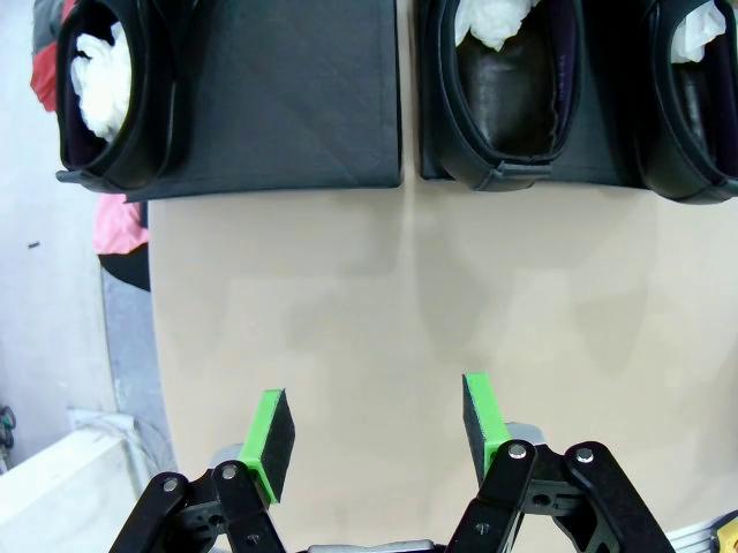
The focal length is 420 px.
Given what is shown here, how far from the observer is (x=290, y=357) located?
14.08 inches

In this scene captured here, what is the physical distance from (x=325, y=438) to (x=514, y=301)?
8.15 inches

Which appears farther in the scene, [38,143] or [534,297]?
[38,143]

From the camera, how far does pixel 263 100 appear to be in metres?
0.26

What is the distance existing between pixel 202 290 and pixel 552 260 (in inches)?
12.13

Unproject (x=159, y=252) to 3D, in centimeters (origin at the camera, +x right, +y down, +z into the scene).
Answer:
(-19.9, -2.9, 35.8)

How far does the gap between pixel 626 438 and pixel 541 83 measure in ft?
1.10

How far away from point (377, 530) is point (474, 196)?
33.1cm

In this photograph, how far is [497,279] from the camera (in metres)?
0.34

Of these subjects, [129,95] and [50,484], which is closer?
[129,95]

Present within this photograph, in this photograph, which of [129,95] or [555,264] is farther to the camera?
[555,264]

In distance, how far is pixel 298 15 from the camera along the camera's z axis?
0.772ft

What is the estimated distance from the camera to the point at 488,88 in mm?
212

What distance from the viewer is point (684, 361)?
0.32m

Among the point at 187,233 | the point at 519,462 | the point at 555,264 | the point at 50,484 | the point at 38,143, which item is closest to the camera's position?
the point at 519,462

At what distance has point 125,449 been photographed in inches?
54.03

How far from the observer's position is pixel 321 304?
1.149 feet

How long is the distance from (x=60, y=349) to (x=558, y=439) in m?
1.85

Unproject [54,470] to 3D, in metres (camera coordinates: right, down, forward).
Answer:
(-1.111, 0.656, 1.057)

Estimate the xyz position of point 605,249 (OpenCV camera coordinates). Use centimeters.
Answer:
(20.3, -3.0, 32.3)

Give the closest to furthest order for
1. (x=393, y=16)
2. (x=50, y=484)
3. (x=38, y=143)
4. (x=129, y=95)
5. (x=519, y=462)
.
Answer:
(x=519, y=462) → (x=129, y=95) → (x=393, y=16) → (x=50, y=484) → (x=38, y=143)

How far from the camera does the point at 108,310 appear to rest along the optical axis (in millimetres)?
1365

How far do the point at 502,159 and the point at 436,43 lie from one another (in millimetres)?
70
